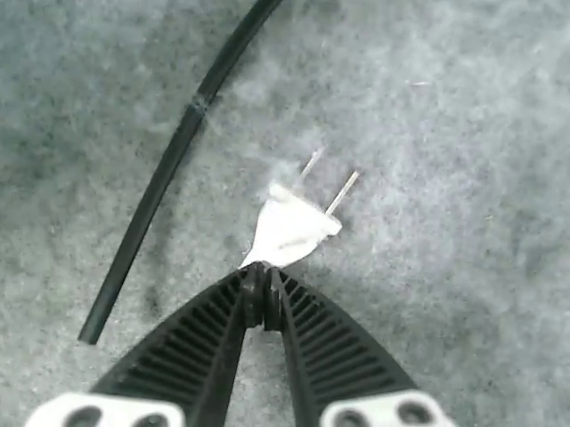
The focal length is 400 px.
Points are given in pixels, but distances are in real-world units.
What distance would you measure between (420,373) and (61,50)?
14.9 cm

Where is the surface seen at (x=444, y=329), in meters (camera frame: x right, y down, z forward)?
(0.049, 0.037, 0.129)

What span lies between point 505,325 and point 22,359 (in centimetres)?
15.5

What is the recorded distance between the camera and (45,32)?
119mm

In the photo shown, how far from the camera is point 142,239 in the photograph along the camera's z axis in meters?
0.124

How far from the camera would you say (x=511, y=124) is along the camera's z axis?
12.4cm

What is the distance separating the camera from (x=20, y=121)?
0.397 ft

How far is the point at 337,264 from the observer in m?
0.128

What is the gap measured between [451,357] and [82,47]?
0.489 feet

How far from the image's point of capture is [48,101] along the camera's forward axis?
4.76 inches

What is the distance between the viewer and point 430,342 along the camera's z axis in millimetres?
130

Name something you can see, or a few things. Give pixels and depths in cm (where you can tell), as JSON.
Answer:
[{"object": "white two-prong plug", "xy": [292, 222], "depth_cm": 12.7}, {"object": "black cable", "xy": [178, 151]}]

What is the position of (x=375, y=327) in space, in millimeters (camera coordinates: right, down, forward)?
(26, 37, 129)

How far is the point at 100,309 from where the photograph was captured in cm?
12.4

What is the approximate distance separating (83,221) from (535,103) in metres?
0.143
